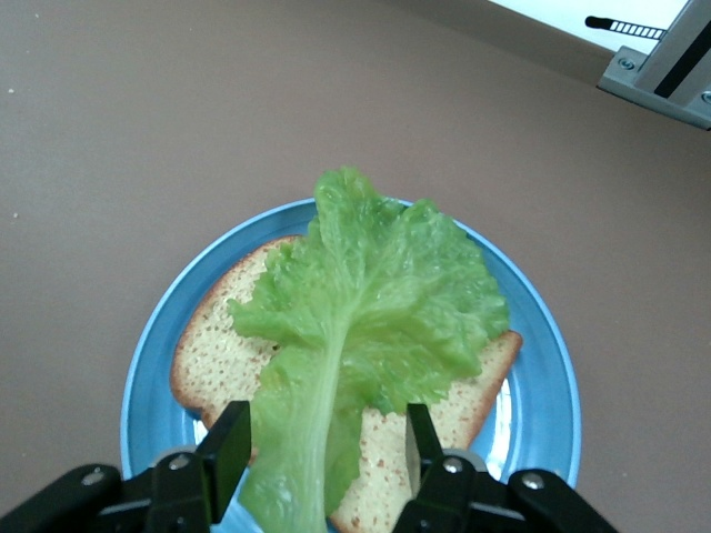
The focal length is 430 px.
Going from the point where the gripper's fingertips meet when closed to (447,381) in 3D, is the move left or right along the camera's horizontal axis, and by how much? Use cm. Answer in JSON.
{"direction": "right", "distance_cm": 5.0}

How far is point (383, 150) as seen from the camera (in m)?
0.28

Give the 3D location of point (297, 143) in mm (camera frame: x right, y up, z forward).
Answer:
(-39, 80, 277)

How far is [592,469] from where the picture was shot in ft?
0.65

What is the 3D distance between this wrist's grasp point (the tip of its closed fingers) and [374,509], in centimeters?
4.0

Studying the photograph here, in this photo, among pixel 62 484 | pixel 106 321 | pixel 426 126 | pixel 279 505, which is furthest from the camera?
pixel 426 126

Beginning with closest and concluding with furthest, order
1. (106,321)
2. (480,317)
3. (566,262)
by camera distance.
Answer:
(480,317)
(106,321)
(566,262)

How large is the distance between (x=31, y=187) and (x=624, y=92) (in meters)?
0.40

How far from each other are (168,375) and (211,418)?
29mm

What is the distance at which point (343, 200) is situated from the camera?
198 mm

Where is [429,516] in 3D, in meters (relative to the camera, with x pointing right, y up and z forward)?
(0.015, -0.051, 0.088)

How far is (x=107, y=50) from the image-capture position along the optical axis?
312 millimetres

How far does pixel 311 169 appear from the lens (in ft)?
0.88

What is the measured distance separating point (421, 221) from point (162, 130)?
0.608 feet

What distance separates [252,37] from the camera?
0.32 meters

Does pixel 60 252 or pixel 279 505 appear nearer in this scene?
pixel 279 505

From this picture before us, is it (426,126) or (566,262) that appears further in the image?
(426,126)

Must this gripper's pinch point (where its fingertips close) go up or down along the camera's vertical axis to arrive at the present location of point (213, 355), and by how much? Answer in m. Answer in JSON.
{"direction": "up", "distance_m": 0.021}

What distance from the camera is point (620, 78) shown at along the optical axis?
0.981 feet

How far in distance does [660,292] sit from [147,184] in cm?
30.5

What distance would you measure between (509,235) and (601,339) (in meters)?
0.07

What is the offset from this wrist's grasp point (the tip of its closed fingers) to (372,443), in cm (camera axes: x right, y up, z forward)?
(1.7, -1.3, 1.4)

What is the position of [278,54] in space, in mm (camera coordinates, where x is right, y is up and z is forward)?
(-59, 157, 314)

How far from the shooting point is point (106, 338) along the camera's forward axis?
217 millimetres

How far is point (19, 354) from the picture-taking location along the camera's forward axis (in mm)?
212

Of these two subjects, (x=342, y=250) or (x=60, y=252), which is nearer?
(x=342, y=250)

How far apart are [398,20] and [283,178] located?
6.86 inches
